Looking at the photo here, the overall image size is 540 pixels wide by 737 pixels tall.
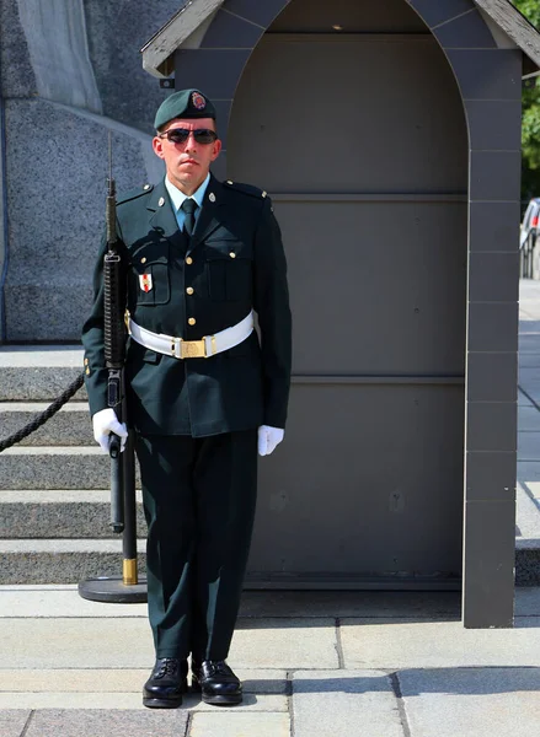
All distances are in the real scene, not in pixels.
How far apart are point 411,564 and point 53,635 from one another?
59.2 inches

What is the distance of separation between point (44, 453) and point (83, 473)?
0.20 m

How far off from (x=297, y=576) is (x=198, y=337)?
5.48 feet

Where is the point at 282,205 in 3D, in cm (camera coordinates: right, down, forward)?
(5, -65, 571)

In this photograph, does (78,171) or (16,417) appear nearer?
(16,417)

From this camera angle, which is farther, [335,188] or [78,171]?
[78,171]

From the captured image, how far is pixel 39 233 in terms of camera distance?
8.16 m

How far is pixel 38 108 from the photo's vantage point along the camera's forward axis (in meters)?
8.14

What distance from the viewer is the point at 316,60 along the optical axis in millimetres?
5621

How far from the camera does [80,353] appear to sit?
7.52 metres

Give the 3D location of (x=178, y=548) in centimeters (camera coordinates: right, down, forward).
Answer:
(-30, 59, 468)

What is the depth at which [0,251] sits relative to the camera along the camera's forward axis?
26.6ft

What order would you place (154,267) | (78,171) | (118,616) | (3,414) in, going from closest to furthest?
(154,267) → (118,616) → (3,414) → (78,171)

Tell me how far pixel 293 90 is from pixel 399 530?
1.84 meters

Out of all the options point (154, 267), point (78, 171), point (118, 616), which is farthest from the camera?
point (78, 171)

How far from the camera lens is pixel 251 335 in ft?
15.3

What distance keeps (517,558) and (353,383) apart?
108 centimetres

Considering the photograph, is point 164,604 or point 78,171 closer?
point 164,604

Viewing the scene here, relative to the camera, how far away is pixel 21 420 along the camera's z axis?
6750mm

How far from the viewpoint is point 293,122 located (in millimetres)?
5648

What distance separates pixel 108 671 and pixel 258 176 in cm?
203

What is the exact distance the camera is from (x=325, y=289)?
5770mm

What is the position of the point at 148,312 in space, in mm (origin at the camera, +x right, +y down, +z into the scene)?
(-391, -180, 4578)
